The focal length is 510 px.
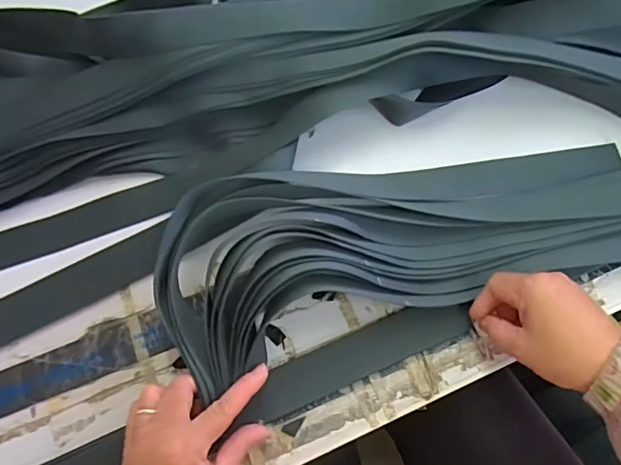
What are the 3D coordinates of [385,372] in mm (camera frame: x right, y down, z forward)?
(66, 121, 432)

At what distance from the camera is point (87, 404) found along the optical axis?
445 mm

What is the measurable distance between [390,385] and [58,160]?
384mm

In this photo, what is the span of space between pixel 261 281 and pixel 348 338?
10.2 cm

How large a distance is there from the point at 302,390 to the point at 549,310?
214 mm

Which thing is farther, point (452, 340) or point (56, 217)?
point (56, 217)

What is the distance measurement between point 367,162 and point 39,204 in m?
0.324

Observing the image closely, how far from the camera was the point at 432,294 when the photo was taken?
0.431m

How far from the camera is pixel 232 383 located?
39.2 cm

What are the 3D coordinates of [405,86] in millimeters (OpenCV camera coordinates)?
(93, -142, 487)

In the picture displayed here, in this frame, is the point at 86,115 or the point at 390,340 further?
the point at 86,115

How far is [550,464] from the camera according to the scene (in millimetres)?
443

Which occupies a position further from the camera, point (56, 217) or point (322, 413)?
point (56, 217)

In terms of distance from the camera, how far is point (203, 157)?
51.6cm

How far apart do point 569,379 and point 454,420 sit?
13.5cm

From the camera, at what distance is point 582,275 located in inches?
17.60

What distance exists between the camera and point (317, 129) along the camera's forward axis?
52.5cm

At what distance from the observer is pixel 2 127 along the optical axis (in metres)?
0.522

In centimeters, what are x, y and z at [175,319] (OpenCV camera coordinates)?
(-10.2, 6.7, 40.0)

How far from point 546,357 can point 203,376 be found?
25.2 centimetres

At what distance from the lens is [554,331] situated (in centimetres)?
33.5
